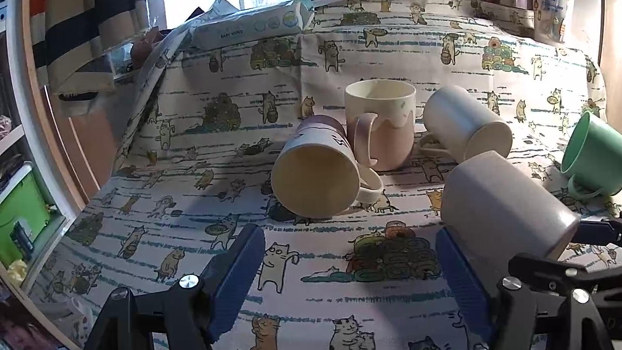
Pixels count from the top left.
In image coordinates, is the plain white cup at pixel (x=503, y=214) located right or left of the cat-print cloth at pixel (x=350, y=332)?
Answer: right
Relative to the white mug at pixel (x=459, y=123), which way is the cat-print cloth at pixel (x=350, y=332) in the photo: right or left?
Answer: left
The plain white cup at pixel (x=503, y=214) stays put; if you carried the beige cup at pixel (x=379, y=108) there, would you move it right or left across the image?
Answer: right
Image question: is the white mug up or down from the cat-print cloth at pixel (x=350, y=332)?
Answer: up
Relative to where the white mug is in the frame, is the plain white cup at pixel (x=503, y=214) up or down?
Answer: down
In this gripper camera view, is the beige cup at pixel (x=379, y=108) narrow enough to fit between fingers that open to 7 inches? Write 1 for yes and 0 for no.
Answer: 1
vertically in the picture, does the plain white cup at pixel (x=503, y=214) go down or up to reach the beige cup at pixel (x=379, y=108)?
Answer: up
